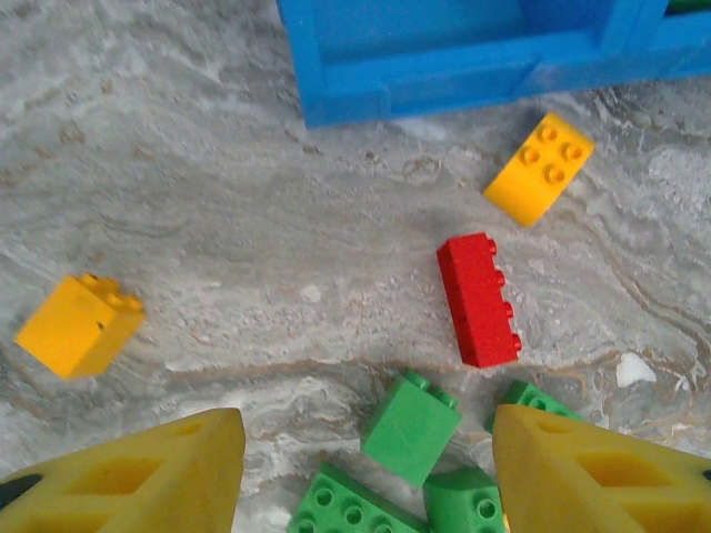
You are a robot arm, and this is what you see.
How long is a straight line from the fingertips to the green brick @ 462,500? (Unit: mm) 135
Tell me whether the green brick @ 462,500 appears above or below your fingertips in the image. below
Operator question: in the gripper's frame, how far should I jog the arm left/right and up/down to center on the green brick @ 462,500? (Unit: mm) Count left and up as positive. -44, -110
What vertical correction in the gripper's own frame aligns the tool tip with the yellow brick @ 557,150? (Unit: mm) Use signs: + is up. 28
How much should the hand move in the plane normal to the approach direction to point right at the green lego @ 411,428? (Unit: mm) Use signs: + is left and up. -21, -80
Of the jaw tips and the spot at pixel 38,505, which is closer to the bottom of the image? the spot at pixel 38,505
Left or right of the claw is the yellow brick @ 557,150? right
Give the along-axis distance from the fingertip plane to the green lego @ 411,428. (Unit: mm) 79
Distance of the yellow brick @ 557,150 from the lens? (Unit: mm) 232
